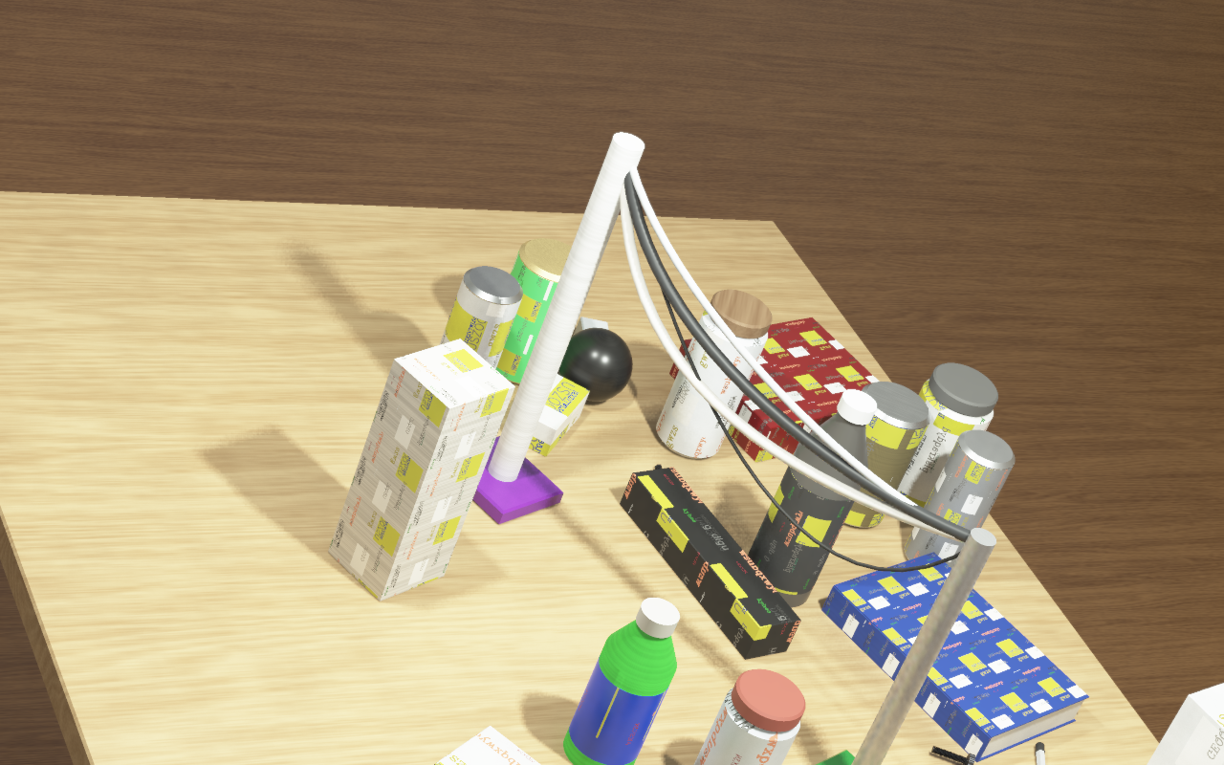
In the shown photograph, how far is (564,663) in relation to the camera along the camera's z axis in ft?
7.027

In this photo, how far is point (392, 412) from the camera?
206.7 centimetres

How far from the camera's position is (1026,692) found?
7.408 ft

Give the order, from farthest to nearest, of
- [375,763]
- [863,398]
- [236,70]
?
[236,70], [863,398], [375,763]

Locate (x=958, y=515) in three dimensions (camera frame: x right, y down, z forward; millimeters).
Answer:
(302, 116, 2358)

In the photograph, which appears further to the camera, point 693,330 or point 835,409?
point 835,409

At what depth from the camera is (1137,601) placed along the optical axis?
3799 mm

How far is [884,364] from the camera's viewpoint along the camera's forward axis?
4.093 m

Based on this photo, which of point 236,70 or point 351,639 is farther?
point 236,70

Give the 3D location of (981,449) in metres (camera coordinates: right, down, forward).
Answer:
(0.319, 0.058, 2.339)

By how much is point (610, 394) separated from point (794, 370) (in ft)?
0.655

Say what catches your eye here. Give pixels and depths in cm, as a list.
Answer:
- jar [684,405]: 239.8 cm

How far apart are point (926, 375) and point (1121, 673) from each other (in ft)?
2.128

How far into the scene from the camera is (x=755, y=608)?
87.29 inches

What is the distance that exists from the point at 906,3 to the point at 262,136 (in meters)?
1.629

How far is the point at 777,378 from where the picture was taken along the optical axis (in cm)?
250.5

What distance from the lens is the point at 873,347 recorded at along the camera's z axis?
162.37 inches

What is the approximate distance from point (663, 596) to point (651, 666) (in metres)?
0.264
